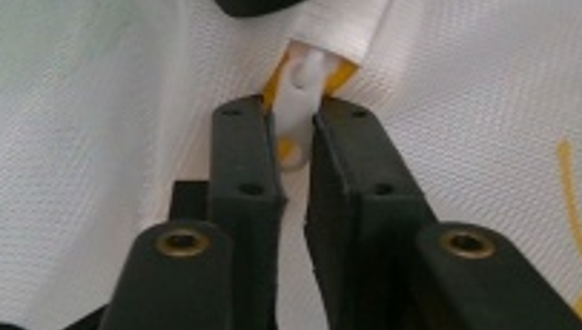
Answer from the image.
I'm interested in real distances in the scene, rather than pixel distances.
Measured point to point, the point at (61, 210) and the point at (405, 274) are 103 mm apart.
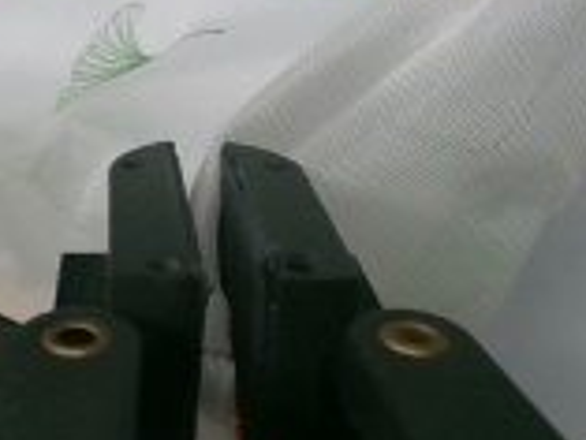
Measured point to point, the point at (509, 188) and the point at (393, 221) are 24 mm apart.
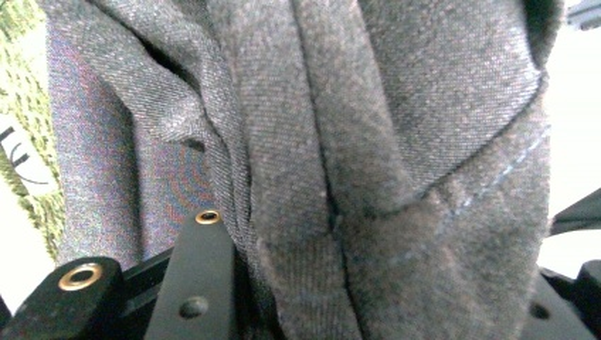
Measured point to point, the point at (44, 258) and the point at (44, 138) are 124 mm apart.
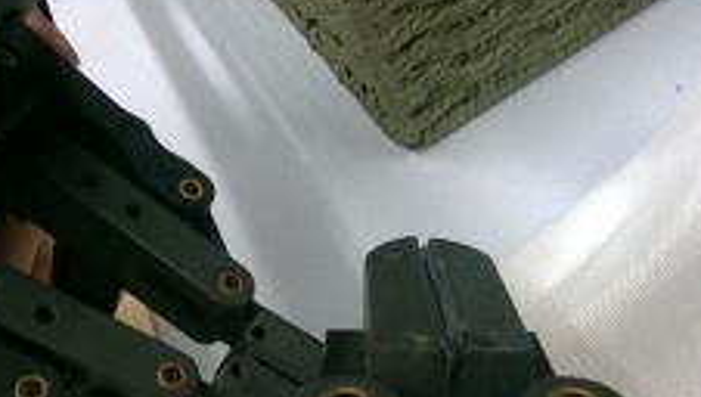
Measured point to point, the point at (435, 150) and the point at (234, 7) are 141 mm apart.
